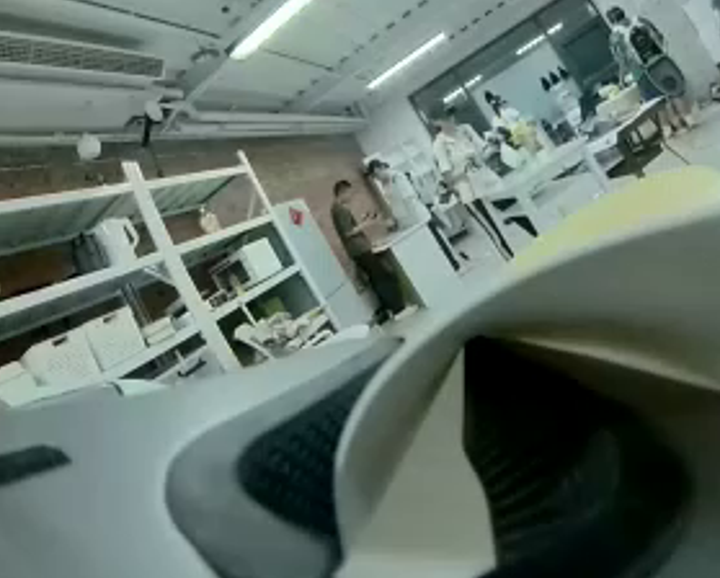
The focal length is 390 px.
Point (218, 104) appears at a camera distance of 12.5 ft.
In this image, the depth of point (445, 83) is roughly 14.3 ft.
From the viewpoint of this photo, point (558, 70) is 12.3 ft away.
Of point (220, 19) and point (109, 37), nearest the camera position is point (109, 37).
